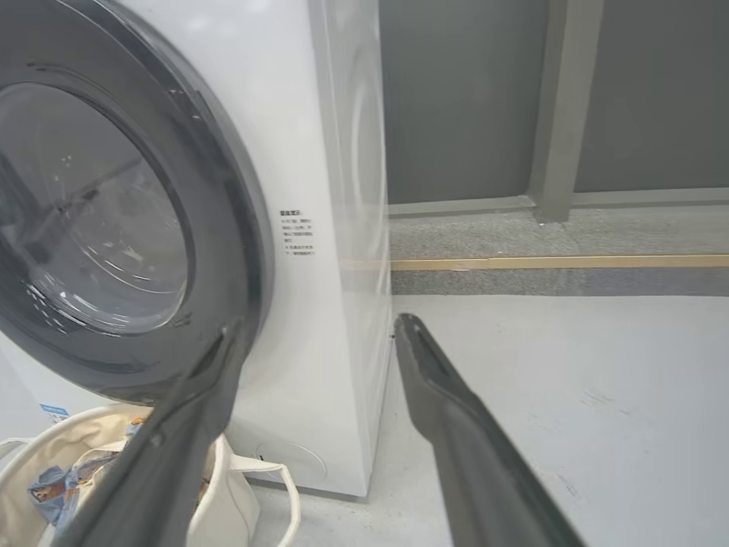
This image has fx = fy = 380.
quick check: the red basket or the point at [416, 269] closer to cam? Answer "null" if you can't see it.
null
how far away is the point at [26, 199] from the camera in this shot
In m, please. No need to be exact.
0.43
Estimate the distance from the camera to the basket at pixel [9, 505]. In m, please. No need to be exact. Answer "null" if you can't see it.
0.41
